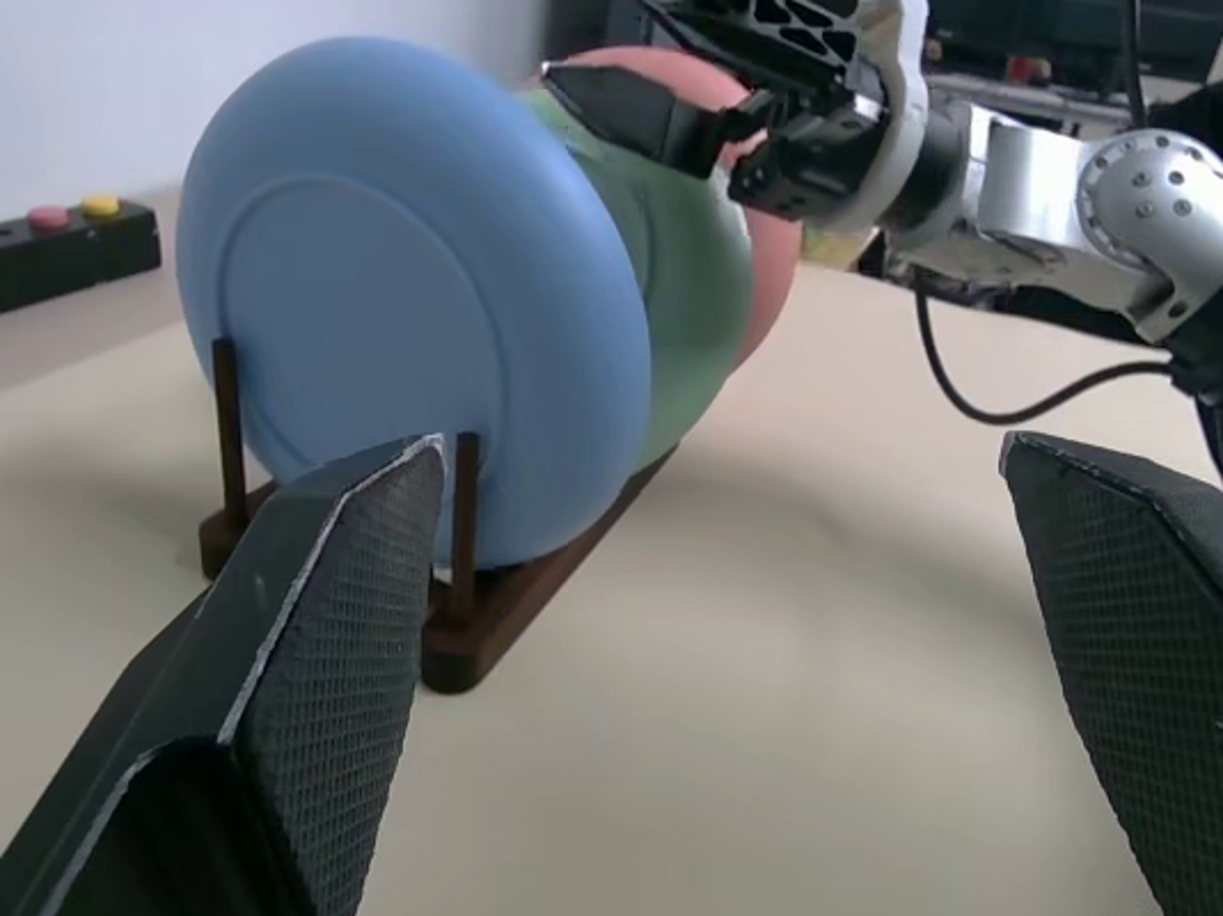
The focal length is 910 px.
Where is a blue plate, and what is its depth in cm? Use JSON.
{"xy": [404, 255], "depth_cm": 25.1}
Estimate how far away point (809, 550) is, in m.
0.404
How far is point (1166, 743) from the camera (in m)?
0.071
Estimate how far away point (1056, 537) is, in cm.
9.1
